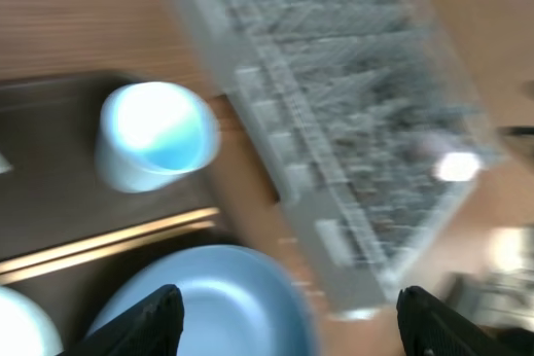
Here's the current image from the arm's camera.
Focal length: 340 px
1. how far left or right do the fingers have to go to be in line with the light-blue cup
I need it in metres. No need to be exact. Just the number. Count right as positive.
-0.12
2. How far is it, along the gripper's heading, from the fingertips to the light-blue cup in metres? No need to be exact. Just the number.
0.22
